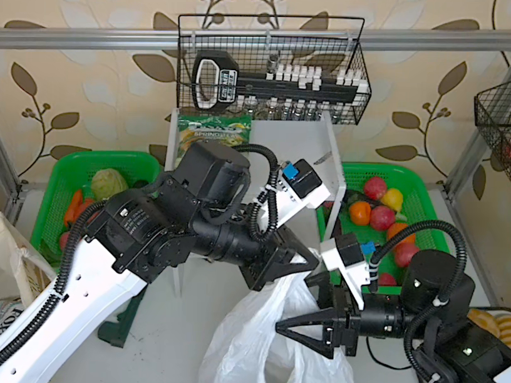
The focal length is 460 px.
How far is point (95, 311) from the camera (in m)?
0.429
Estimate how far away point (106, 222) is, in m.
0.439
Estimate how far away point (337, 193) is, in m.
0.744
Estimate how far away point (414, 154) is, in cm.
118.5
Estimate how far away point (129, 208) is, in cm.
43.9
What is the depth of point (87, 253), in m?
0.433
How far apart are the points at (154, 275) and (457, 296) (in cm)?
32.8
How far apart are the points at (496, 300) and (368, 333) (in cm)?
66.4
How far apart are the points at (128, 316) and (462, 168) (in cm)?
91.9
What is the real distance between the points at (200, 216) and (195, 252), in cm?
4.5
